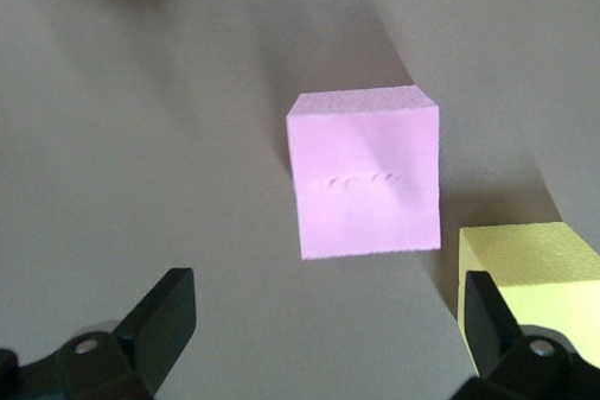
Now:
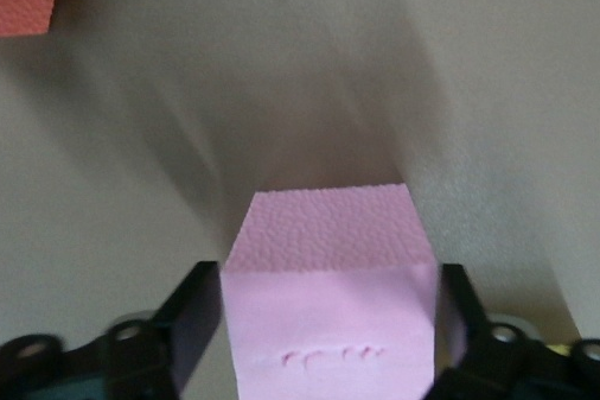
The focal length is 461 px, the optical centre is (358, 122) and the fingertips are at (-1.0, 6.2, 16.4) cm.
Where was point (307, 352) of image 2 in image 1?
[347, 177]
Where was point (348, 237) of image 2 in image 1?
[373, 102]
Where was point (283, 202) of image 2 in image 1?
[323, 95]
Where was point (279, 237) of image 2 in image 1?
[323, 105]
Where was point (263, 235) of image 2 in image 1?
[312, 105]
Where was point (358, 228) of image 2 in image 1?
[380, 99]
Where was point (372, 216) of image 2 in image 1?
[391, 96]
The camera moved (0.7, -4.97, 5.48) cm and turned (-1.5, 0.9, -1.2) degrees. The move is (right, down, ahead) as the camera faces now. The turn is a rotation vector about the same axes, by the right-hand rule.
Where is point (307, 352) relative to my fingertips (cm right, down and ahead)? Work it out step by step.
In image 1: (347, 177)
Lens distortion: small
With the camera's turn undone = (347, 177) rotated by (1.5, -0.9, 1.2) degrees = (339, 165)
Shift in y = 165 − 352 = -187 px
Pixels from centre = 165 − 122 = 43 px
Depth = (focal length × move down − pixels from centre × move ahead) / shift = (461 × (-4.97) − 43 × 5.48) / (-187) = (-2291.17 − 235.64) / (-187) = -2526.81 / (-187) = 13.5 cm
Right of the camera = (x − centre x) × depth / focal length = (307 − 358) × 13.5 / 461 = -1.5 cm
Down from the camera = (y − centre y) × depth / focal length = (352 − 122) × 13.5 / 461 = 6.7 cm
Offset = (right, down, depth) − fingertips = (-1.5, 6.7, 13.5) − (-1.0, 6.2, 16.4) = (-0.5, 0.5, -2.9) cm
Is that point where the fingertips would close? maybe
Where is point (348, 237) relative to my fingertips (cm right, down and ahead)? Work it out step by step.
In image 1: (373, 102)
Lens distortion: small
With the camera's turn undone = (373, 102) rotated by (1.5, -0.9, 1.2) degrees = (366, 90)
Shift in y = 90 − 237 = -147 px
Pixels from centre = 90 − 122 = -32 px
Depth = (focal length × move down − pixels from centre × move ahead) / shift = (461 × (-4.97) − (-32) × 5.48) / (-147) = (-2291.17 − (-175.36)) / (-147) = -2115.81 / (-147) = 14.4 cm
Right of the camera = (x − centre x) × depth / focal length = (348 − 358) × 14.4 / 461 = -0.3 cm
Down from the camera = (y − centre y) × depth / focal length = (237 − 122) × 14.4 / 461 = 3.6 cm
Offset = (right, down, depth) − fingertips = (-0.3, 3.6, 14.4) − (-1.0, 6.2, 16.4) = (0.7, -2.6, -2.0) cm
Is that point where the fingertips would close? no
